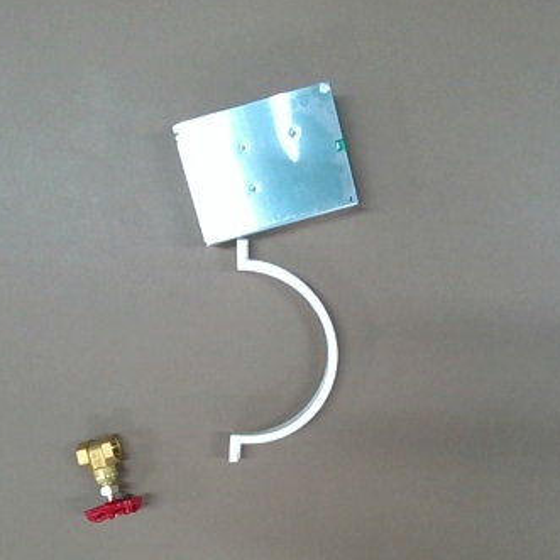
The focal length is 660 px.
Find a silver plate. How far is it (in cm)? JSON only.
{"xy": [268, 166], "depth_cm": 52.7}
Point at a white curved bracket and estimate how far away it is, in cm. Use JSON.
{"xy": [244, 261], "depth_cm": 55.7}
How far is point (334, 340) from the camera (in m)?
0.570
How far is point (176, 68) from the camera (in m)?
0.550
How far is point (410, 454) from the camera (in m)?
0.614
